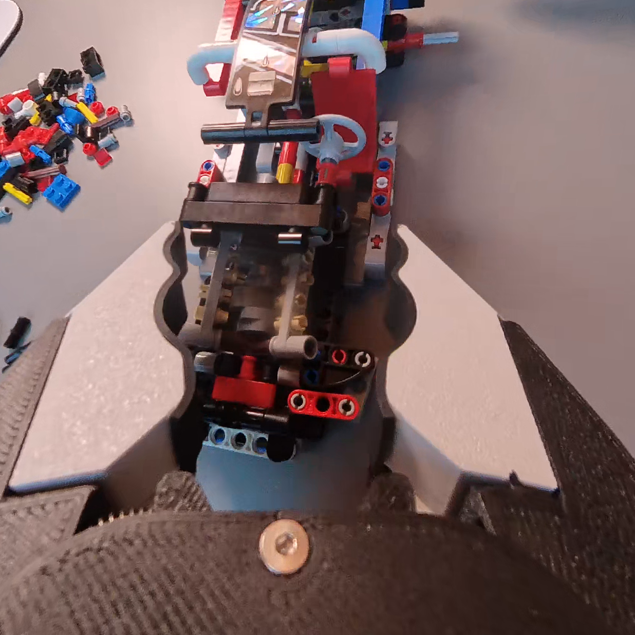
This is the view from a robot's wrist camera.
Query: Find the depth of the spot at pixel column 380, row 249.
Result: Looks like 16.7 centimetres.
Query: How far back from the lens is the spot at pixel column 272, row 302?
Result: The camera is 13.9 centimetres from the spot at pixel column 272, row 302.
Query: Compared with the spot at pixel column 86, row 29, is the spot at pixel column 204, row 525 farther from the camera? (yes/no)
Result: No.
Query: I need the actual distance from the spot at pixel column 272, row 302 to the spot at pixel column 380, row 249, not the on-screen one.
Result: Looks like 5.4 centimetres.
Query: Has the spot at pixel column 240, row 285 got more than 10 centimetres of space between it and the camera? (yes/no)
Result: Yes.
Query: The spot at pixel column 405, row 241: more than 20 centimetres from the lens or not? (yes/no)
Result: No.
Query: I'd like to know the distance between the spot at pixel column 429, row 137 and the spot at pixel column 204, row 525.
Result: It comes to 18.5 centimetres.
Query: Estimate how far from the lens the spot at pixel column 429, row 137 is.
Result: Close to 18.7 centimetres.
